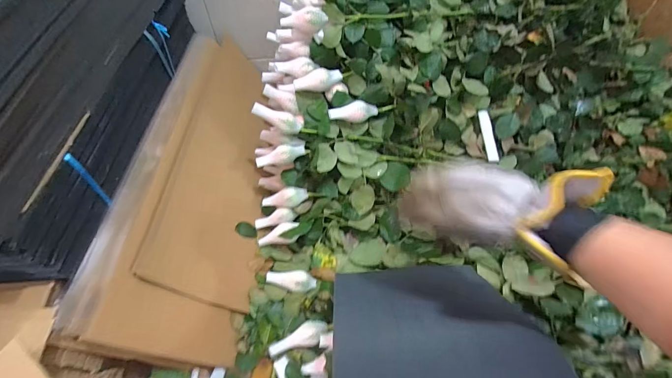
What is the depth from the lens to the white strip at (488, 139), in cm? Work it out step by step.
Edges: (482, 109), (494, 162)
Real size across the line of sight ≈ 9.6 cm
Apparent size = √((494 - 482)² + (162 - 109)²) = 54 px
Focal length ≈ 330 px
Distance from the camera = focal length × real size / apparent size = 330 × 9.6 / 54 = 58.7 cm
